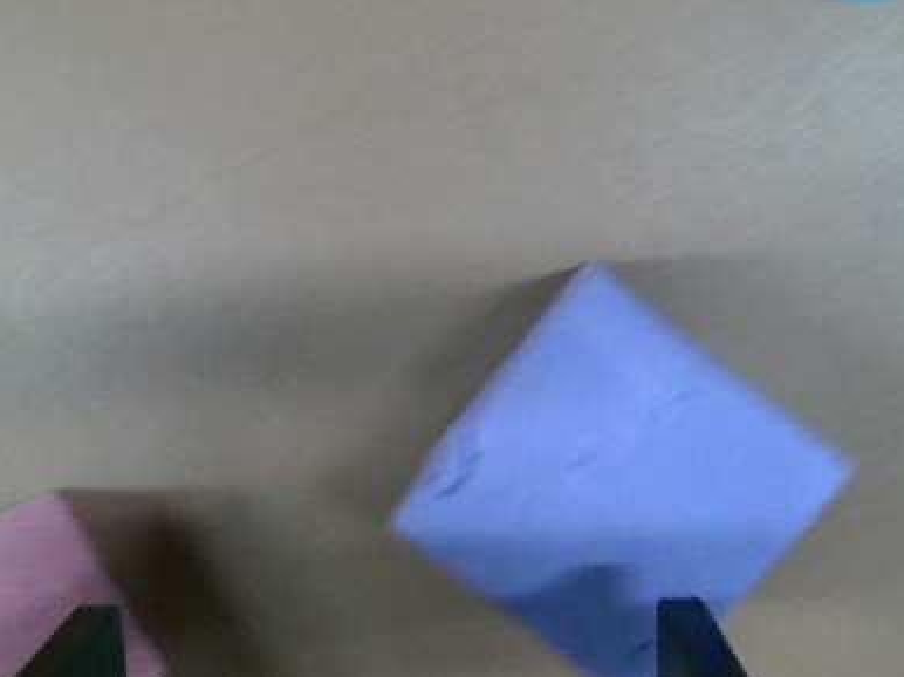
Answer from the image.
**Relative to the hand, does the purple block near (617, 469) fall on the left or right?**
Right for the purple block near (617, 469).

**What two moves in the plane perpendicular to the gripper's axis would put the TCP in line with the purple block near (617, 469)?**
It's 1.6 inches right and 1.0 inches up.

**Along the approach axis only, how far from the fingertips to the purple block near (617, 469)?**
Around 0.2 inches forward.

